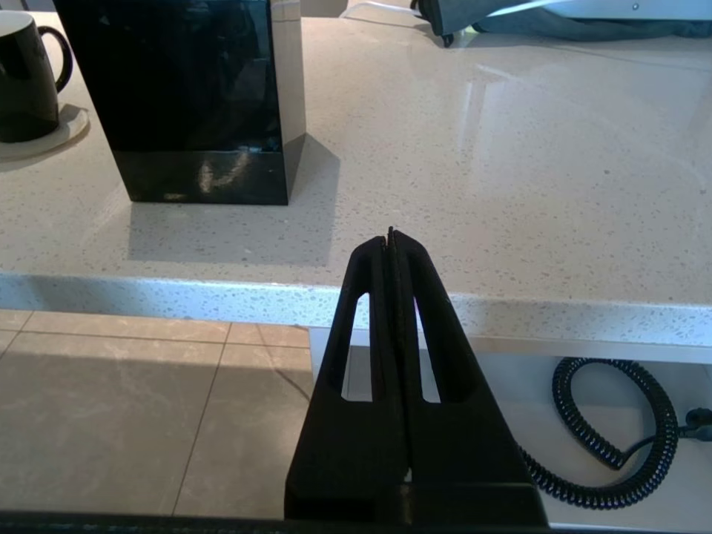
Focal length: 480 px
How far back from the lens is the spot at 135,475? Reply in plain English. Measured from the camera, the spot at 135,475 is 1.087 meters away.
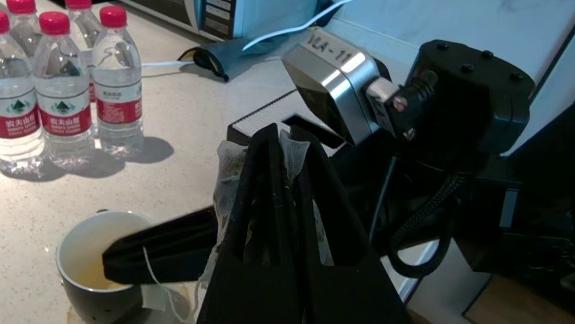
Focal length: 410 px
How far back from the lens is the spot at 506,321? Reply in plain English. Measured from the camera, the spot at 506,321 is 1.250 meters away.
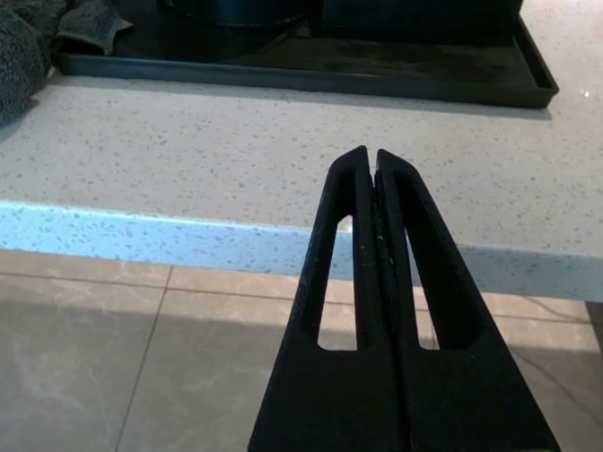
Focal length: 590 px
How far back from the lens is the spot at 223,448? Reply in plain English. Measured from the camera, the spot at 223,448 is 1.144 meters away.
